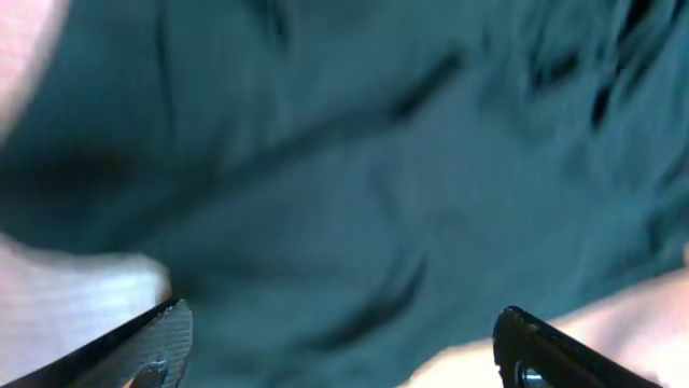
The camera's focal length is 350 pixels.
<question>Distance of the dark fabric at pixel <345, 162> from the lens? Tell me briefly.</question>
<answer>Estimated at 238 millimeters.</answer>
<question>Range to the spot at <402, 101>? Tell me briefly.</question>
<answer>Close to 240 millimeters.</answer>
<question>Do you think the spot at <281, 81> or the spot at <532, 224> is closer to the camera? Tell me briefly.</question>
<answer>Closer: the spot at <281, 81></answer>
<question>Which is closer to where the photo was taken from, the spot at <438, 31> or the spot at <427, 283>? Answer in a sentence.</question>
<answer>The spot at <438, 31> sits closer.</answer>
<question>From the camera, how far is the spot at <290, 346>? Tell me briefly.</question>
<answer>Approximately 266 millimeters.</answer>
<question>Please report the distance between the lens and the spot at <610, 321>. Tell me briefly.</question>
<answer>Around 414 millimeters.</answer>
